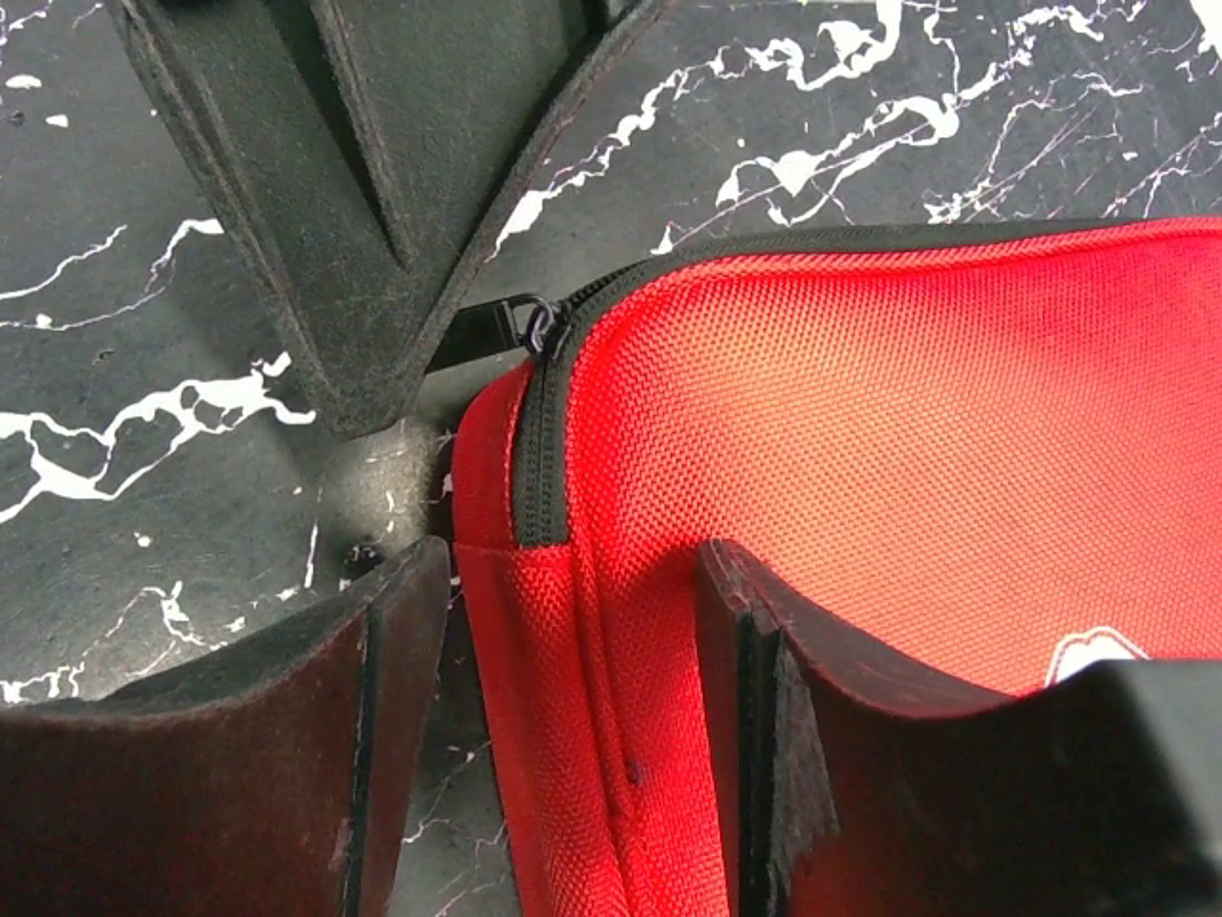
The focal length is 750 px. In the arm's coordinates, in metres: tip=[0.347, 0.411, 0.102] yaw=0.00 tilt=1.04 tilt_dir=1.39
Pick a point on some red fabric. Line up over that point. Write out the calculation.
Red fabric: at (965, 444)
Where the gripper would land: (571, 550)
Error right in the image ≈ 0.094 m
Error up in the image ≈ 0.025 m
Image right, in the arm's axes = (cos(yaw), sin(yaw)) = (cos(0.00), sin(0.00)) = (1.000, 0.000)
Image up, in the arm's axes = (-sin(yaw), cos(yaw)) = (0.000, 1.000)
Move = error right × image right + error up × image up = 0.094 × (1.000, 0.000) + 0.025 × (0.000, 1.000) = (0.094, 0.025) m
Goal = tip + move = (0.347, 0.411) + (0.094, 0.025) = (0.441, 0.436) m
Distance to move = √(0.094² + 0.025²) = 0.097 m
Lined up before moving (within 0.02 m)? 0.097 ≥ 0.02, so no
